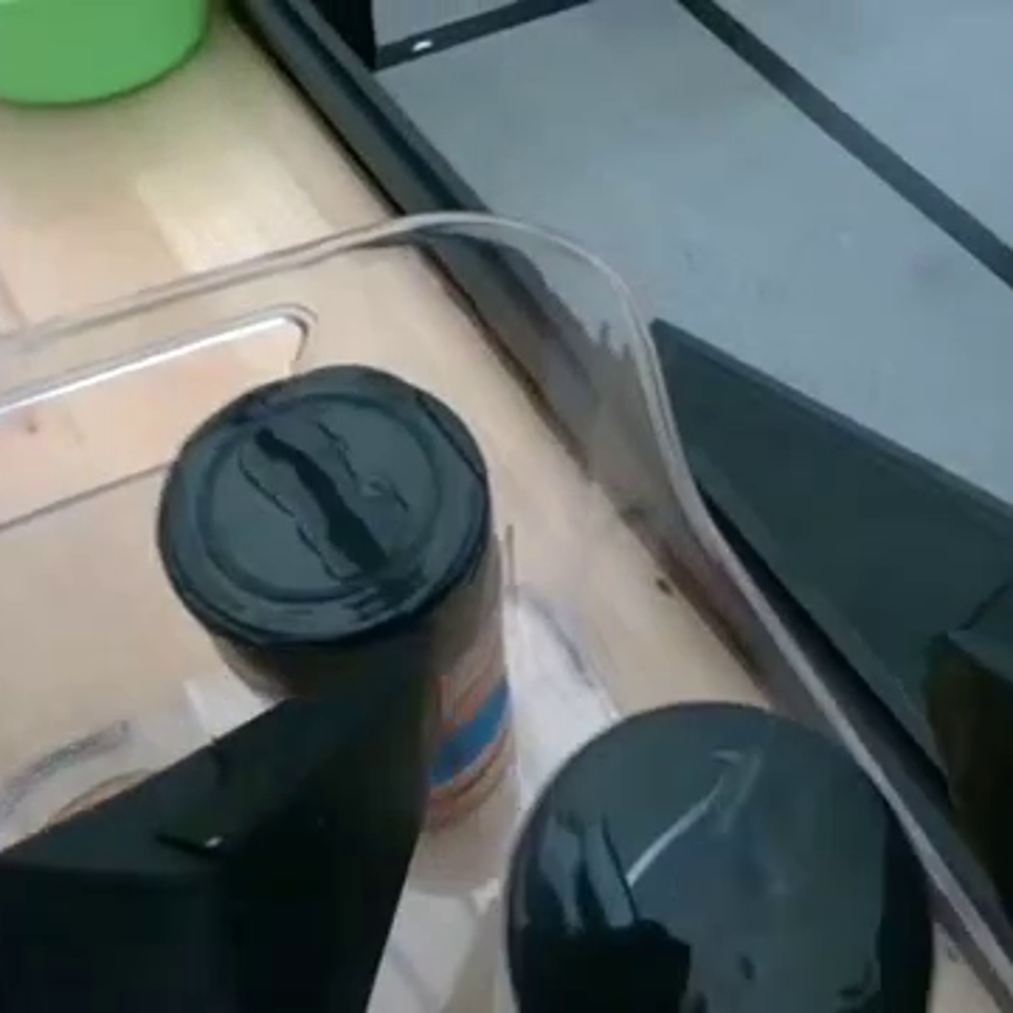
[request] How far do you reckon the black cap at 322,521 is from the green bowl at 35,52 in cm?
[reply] 28.0
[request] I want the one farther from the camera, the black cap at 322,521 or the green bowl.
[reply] green bowl
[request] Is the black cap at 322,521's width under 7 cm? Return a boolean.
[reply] true
